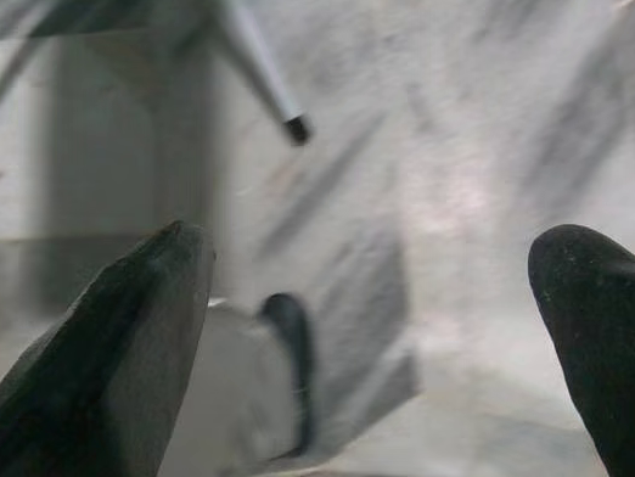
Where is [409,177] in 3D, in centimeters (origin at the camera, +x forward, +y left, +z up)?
(64.2, -12.1, 8.2)

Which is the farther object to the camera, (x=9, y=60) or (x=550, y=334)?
(x=9, y=60)

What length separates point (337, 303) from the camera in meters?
0.641

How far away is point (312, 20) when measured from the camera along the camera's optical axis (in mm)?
666

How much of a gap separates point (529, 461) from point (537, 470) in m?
0.013

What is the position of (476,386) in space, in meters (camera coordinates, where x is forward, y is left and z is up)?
(0.624, -0.201, -0.186)

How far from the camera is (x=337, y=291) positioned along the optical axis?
64.2cm

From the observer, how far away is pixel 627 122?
0.628 m

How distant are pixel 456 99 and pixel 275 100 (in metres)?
0.243

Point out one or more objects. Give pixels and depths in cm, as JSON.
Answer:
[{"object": "worktop leg", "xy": [259, 66], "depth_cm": 66.5}]

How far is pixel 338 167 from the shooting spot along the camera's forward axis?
25.55 inches

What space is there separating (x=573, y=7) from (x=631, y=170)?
235 mm

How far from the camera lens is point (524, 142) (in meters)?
0.635

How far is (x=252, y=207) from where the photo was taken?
0.656 metres

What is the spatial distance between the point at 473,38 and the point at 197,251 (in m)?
0.662

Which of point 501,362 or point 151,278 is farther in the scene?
point 501,362

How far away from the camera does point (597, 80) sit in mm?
634
